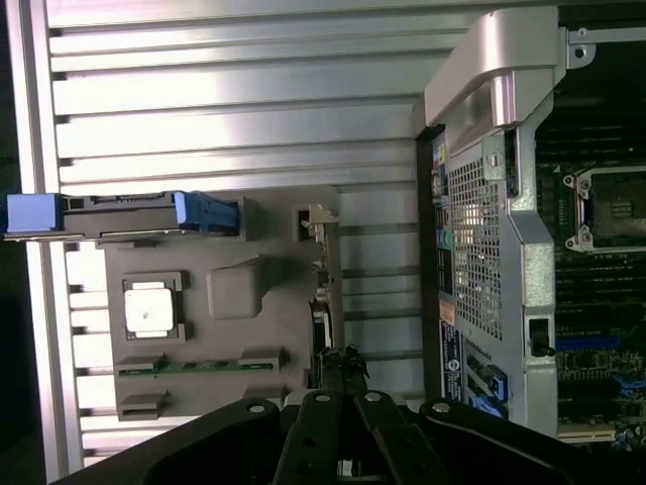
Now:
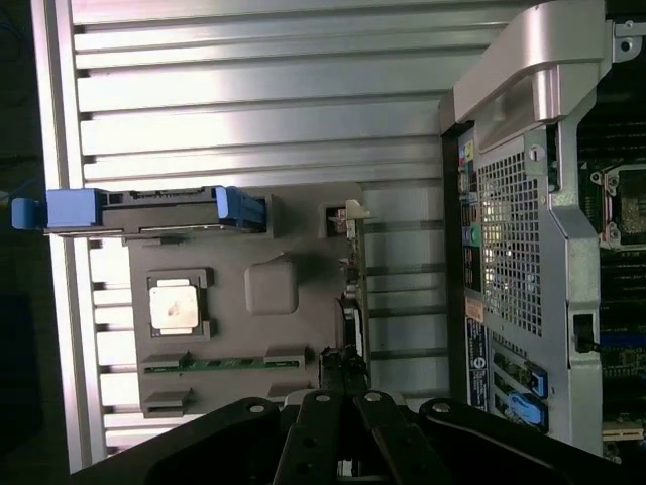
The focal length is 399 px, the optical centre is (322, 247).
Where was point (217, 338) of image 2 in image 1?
[193, 341]
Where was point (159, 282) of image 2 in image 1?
[135, 285]
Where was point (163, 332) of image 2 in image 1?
[138, 335]
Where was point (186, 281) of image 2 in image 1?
[161, 284]
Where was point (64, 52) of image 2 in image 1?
[39, 54]
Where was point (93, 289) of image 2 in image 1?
[69, 292]
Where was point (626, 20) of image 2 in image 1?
[579, 28]
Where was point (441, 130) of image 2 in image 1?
[415, 134]
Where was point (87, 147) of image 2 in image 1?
[62, 149]
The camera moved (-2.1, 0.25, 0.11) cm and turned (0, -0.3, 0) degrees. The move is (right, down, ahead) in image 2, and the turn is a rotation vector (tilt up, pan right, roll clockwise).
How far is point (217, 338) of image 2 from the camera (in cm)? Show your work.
Match in image 1: (193, 341)
Lens distortion: small
Corrected for the turn = (193, 341) rotated by (0, 0.3, 0) degrees = (195, 341)
Disparity in x = 195 - 217 = -22 px
Pixels from centre = 195 - 322 = -127 px
Depth = (focal length * move right - pixels from centre * move ahead) / disparity = (399 * (-2.1) - (-127) * 0.11) / (-22) = (-837.9 - (-13.97)) / (-22) = -823.93 / (-22) = 37.5 cm
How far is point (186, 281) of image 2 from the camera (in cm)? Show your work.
Match in image 1: (161, 284)
Lens distortion: small
Corrected for the turn = (161, 284) rotated by (0, 0.3, 0) degrees = (163, 284)
Disparity in x = 163 - 186 = -23 px
Pixels from centre = 163 - 322 = -159 px
Depth = (focal length * move right - pixels from centre * move ahead) / disparity = (399 * (-2.1) - (-159) * 0.11) / (-23) = (-837.9 - (-17.49)) / (-23) = -820.41 / (-23) = 35.7 cm
